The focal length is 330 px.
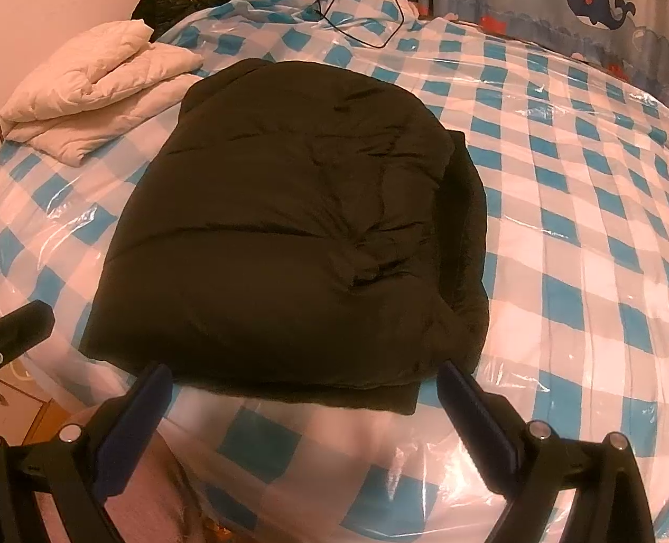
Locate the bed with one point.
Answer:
(592, 262)

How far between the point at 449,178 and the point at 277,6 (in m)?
0.60

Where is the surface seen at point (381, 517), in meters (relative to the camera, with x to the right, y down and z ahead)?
(0.037, 0.168, 0.175)

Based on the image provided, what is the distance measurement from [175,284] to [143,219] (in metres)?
0.07

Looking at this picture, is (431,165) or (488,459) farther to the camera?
(431,165)

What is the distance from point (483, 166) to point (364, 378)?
366 mm

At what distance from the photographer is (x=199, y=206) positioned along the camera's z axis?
0.18 m

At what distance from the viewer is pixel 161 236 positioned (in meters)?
0.17

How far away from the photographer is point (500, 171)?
397mm

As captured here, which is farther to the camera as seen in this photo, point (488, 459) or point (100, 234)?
point (100, 234)

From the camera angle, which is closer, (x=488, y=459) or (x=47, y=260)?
(x=488, y=459)

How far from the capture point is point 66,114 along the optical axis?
30.8cm

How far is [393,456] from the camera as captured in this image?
0.20 m

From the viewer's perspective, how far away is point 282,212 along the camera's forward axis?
0.592 ft

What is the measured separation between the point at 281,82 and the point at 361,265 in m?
0.21

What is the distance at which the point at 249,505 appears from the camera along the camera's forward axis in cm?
20.1

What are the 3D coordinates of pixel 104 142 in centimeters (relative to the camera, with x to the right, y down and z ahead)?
(-34.4, -19.9, 37.5)

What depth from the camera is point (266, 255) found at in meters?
0.16
